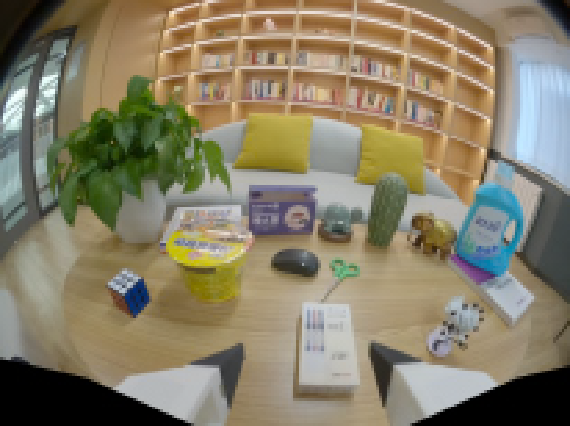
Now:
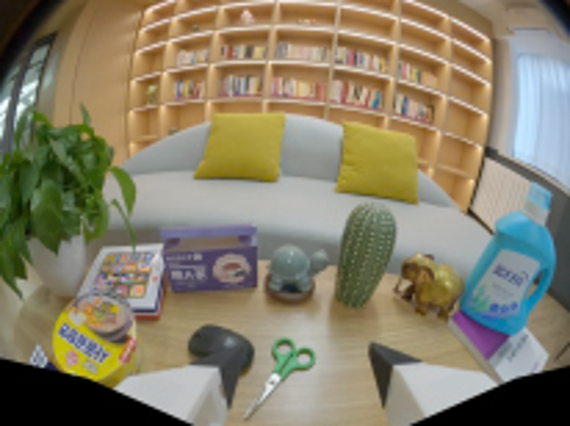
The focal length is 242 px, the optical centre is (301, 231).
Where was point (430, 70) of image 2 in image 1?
[437, 78]
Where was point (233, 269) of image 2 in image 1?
[298, 217]
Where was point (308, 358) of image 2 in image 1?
[354, 270]
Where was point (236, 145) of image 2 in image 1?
[271, 141]
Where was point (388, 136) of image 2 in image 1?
[400, 137]
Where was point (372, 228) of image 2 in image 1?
[392, 189]
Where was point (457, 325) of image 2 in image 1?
[454, 262]
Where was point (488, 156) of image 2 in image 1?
[491, 158]
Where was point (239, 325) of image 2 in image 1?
[304, 252]
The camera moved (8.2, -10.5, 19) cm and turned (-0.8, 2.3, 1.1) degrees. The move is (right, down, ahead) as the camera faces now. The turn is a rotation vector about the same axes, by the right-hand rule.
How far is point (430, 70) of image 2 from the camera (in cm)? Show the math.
In image 1: (437, 78)
Lens distortion: too large to triangulate
Estimated depth ≈ 179.7 cm
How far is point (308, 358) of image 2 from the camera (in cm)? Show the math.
In image 1: (354, 270)
Lens distortion: too large to triangulate
Estimated depth ≈ 30.9 cm
